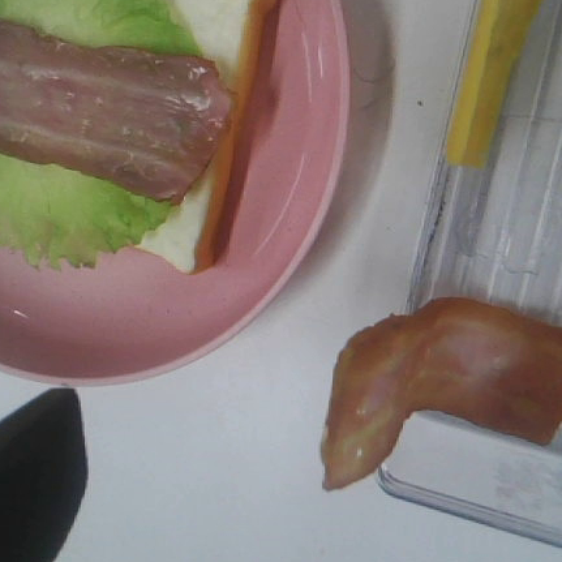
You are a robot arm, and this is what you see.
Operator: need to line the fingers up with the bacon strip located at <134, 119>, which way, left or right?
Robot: Left
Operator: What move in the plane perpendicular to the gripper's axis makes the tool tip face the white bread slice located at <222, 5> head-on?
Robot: 0.031 m to the left, then 0.074 m up
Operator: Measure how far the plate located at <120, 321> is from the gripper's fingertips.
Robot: 0.155 m
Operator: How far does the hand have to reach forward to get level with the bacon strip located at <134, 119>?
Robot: 0.125 m
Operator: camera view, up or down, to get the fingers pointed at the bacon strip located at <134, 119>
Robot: Up
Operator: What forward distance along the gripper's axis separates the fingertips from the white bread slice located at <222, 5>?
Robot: 0.136 m
